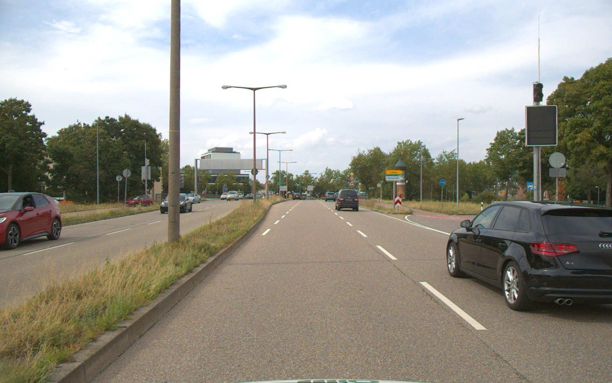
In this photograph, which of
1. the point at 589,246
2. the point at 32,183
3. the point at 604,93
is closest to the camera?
the point at 589,246

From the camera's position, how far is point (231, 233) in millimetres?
14725

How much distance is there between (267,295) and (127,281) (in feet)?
6.83

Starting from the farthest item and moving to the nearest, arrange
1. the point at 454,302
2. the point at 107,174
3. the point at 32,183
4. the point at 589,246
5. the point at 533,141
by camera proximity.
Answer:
the point at 107,174, the point at 32,183, the point at 533,141, the point at 454,302, the point at 589,246

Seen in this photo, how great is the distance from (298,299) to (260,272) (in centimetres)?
244

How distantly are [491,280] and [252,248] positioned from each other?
6958mm

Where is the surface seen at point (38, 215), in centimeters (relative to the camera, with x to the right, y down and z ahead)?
(-844, 79, 1593)

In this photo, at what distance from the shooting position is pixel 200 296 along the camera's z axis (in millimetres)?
7484

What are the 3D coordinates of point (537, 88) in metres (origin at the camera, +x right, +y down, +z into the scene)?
(9.96, -4.20, 22.66)

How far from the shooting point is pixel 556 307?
6.01m

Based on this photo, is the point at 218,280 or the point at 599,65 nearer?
the point at 218,280

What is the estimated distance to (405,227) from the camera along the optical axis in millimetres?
22882

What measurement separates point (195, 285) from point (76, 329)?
3353mm

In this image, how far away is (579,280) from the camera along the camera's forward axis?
5.71m

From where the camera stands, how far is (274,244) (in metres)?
14.5

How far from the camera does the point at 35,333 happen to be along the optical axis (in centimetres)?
408

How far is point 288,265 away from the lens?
10.5 meters

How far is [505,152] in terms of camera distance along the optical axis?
262 feet

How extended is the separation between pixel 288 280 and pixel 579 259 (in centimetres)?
460

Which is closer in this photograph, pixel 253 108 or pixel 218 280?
pixel 218 280

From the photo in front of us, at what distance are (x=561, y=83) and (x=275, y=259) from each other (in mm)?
39572

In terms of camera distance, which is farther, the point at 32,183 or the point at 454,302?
the point at 32,183

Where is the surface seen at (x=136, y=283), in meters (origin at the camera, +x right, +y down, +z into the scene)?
(-2.21, 1.14, 6.53)
